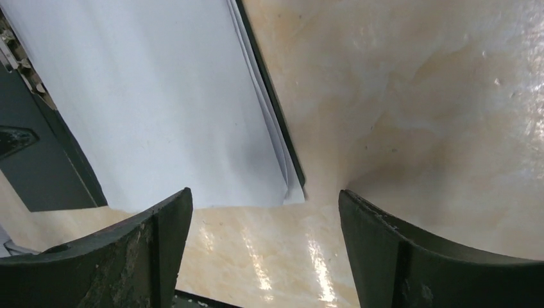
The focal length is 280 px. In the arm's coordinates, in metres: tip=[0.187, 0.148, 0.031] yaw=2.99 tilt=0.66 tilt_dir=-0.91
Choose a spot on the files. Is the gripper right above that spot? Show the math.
Files: pixel (147, 97)
Going straight down, the gripper lands at: (279, 180)
Offset right in the picture ≈ -0.099 m
Offset up in the picture ≈ 0.038 m
Picture right, in the arm's axes = (cos(yaw), sin(yaw)) = (cos(2.99), sin(2.99)) = (-0.989, 0.151)
Picture up, in the arm's axes = (-sin(yaw), cos(yaw)) = (-0.151, -0.989)
Move = offset right × picture right + offset up × picture up = -0.099 × (-0.989, 0.151) + 0.038 × (-0.151, -0.989) = (0.092, -0.053) m
Goal = tip + move = (0.187, 0.148) + (0.092, -0.053) = (0.279, 0.095) m
Distance to move = √(0.092² + (-0.053)²) = 0.106 m
Lined up (within 0.02 m)? 0.106 ≥ 0.02, so no
